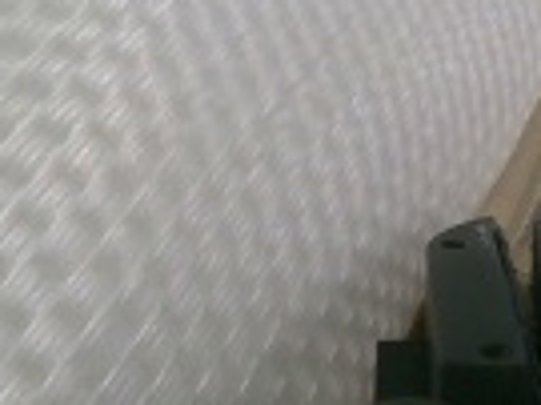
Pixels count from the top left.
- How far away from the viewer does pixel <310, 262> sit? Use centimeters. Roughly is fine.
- roughly 12 centimeters
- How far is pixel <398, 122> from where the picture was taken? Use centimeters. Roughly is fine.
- roughly 13 centimeters
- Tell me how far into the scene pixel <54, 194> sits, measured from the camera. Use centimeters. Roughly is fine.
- roughly 11 centimeters
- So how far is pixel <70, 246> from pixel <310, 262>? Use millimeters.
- roughly 32 millimeters
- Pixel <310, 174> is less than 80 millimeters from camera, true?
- no
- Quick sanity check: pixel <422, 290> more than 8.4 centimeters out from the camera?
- yes
